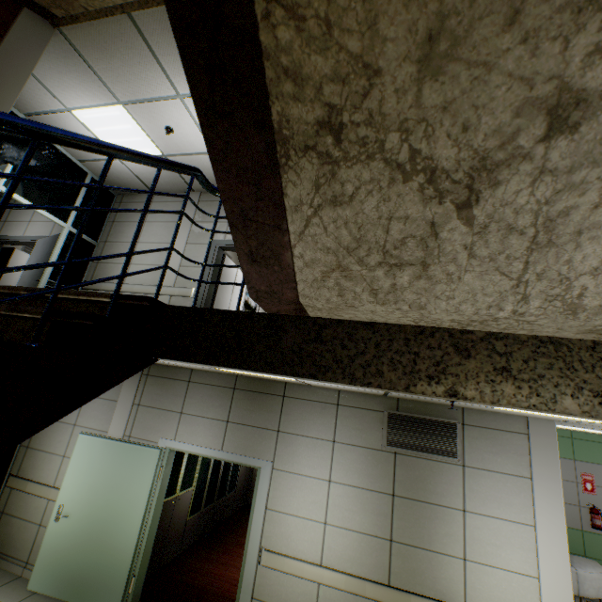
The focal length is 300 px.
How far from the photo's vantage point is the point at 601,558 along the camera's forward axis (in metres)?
6.79

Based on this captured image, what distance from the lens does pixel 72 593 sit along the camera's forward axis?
4.12 metres

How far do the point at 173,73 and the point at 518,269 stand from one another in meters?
4.67

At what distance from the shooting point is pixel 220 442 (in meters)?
4.50

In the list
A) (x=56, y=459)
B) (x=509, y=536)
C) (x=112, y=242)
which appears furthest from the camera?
(x=112, y=242)

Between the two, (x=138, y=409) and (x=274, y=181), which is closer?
(x=274, y=181)

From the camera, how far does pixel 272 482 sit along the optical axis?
4.17 m

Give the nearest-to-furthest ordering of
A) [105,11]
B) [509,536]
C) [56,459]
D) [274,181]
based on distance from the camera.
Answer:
[274,181] < [105,11] < [509,536] < [56,459]

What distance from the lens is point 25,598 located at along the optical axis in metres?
4.07

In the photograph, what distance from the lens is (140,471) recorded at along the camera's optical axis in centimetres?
450

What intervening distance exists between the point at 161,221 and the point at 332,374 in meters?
6.03

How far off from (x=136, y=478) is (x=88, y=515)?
83cm

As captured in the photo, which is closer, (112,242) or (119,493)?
(119,493)

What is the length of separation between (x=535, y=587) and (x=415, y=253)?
4.52m

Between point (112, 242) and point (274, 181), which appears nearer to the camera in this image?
point (274, 181)

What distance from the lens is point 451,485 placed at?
146 inches

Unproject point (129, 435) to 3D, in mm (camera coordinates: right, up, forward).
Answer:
(-2769, -2162, 4855)

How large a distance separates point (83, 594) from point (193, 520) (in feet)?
6.47

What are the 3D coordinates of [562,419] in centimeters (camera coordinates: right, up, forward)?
(273, -123, 314)

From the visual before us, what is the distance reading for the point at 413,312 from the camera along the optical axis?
121 cm

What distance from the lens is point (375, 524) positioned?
376 cm

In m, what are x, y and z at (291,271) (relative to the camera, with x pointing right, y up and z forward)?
(-0.04, 0.12, 1.19)

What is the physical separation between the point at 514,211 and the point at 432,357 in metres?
0.68
